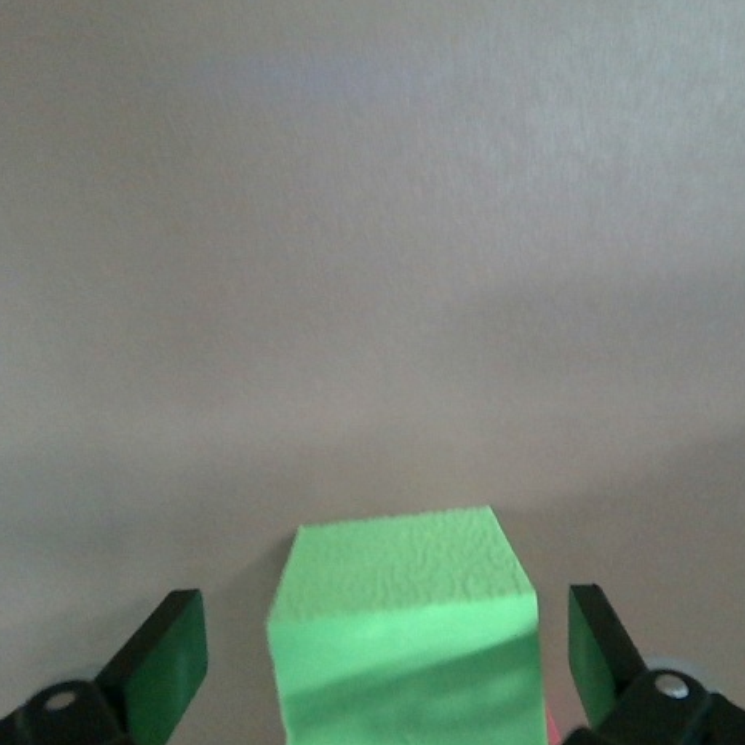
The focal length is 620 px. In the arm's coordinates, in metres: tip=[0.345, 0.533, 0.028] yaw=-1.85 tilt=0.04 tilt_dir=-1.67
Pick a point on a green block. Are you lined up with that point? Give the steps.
Green block: pixel (402, 625)
Spot straight below the gripper: (390, 595)
Gap right in the picture ≈ 0.004 m
Gap up in the picture ≈ 0.007 m, ignoring height (the point only appears below the landing spot because of the viewpoint)
Picture right, in the arm's axes = (cos(yaw), sin(yaw)) = (cos(-1.85), sin(-1.85)) = (-0.276, -0.961)
Picture up, in the arm's axes = (-sin(yaw), cos(yaw)) = (0.961, -0.276)
Move = gap right × picture right + gap up × picture up = 0.004 × (-0.276, -0.961) + 0.007 × (0.961, -0.276) = (0.006, -0.006) m
Target = tip + move = (0.345, 0.533) + (0.006, -0.006) = (0.351, 0.527) m
Distance to move = √(0.006² + (-0.006)²) = 0.008 m
Lined up (within 0.02 m)? 0.008 < 0.02, so yes
